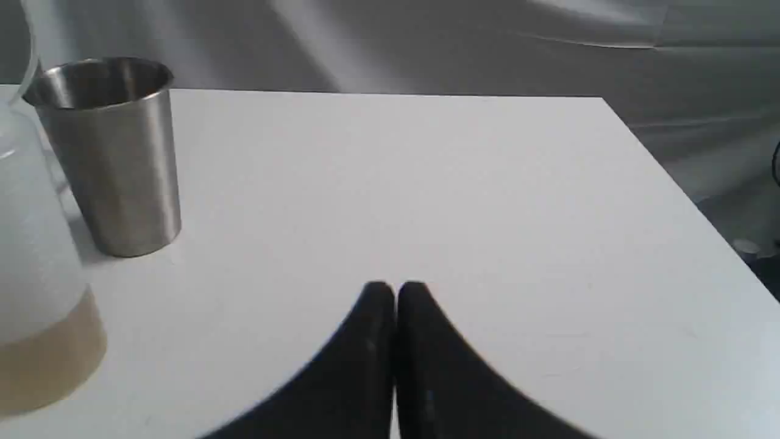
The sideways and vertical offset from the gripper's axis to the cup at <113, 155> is 18.4 centimetres to the left and 3.1 centimetres down.
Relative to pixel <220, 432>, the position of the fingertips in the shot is higher.
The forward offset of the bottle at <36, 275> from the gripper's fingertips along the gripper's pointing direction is 13.0 centimetres.
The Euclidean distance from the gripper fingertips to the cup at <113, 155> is 30.1 centimetres.
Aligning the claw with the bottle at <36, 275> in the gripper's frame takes 17.6 centimetres to the left and 6.0 centimetres down.
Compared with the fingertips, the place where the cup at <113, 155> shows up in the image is higher.
